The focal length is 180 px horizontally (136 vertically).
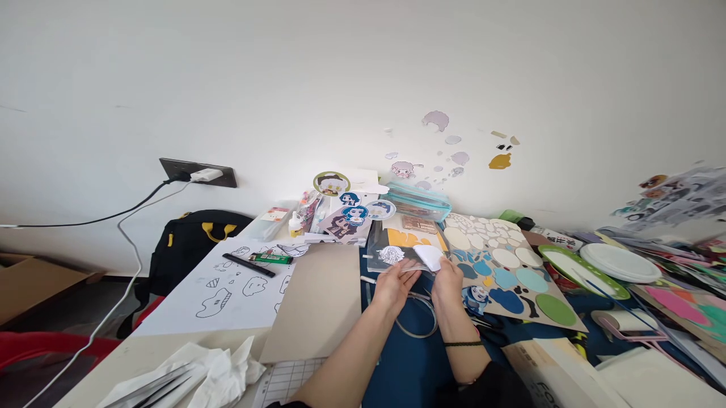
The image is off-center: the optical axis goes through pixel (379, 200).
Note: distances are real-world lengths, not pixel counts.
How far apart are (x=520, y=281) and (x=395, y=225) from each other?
34.3cm

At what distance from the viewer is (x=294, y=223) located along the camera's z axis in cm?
43.8

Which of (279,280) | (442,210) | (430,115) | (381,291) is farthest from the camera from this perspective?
(442,210)

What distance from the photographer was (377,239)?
1.437ft

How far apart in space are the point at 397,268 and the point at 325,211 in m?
0.224

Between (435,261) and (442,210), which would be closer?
(435,261)

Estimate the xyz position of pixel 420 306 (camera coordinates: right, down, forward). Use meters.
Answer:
(0.082, 0.279, 0.357)

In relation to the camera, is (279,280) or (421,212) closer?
(279,280)

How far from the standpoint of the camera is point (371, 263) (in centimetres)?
36.9

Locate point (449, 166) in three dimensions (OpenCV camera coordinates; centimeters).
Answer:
(21.1, -13.7, 53.9)

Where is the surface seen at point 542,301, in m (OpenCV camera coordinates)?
(0.357, 0.291, 0.391)

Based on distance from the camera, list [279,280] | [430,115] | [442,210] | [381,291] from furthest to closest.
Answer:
[442,210]
[430,115]
[279,280]
[381,291]

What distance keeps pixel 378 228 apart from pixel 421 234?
0.113m

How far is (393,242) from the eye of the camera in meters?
0.422

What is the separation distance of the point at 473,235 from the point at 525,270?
0.155 meters

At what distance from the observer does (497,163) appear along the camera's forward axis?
543 millimetres

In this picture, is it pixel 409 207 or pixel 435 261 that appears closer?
pixel 435 261

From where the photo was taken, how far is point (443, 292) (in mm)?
301

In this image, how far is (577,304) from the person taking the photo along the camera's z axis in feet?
1.473

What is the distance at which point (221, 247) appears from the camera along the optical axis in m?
0.412

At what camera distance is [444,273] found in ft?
1.077

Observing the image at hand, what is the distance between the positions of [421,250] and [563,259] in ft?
1.431

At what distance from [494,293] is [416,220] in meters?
0.267
